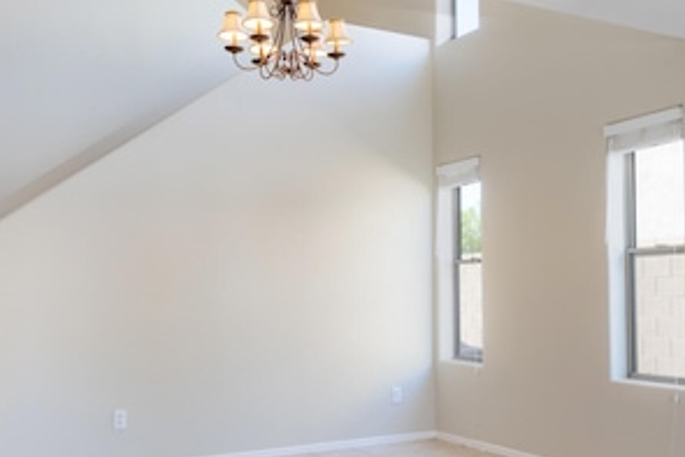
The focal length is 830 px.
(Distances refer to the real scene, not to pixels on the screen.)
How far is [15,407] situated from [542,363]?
3412 millimetres

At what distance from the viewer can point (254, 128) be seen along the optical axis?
6353 millimetres

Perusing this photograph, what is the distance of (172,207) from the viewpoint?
6089 mm

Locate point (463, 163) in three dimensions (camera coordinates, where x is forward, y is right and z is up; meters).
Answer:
(6.53, 0.96, 0.51)

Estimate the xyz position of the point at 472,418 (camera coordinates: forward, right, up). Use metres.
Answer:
(6.32, 1.01, -1.48)

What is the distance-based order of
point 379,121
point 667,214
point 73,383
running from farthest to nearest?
point 379,121 > point 73,383 > point 667,214

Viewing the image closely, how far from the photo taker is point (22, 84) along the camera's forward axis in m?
6.59

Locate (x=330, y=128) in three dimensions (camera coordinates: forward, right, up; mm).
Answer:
(6595, -65, 769)

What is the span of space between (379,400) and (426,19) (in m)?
3.38

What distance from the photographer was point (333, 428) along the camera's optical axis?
6415 millimetres

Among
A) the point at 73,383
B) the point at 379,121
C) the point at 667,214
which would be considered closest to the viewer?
the point at 667,214

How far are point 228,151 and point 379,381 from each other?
2.10 meters

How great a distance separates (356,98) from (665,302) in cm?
307

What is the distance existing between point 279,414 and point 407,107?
265cm

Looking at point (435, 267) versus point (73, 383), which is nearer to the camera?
point (73, 383)

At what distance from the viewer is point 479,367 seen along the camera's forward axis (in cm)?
624

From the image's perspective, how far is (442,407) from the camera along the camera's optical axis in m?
6.69

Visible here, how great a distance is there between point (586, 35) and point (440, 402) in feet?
10.3

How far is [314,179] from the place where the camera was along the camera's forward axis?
21.4ft

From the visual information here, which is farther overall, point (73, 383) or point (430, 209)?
point (430, 209)

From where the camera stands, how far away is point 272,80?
6362mm

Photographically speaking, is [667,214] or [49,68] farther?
[49,68]

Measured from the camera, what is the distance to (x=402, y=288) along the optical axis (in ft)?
22.1
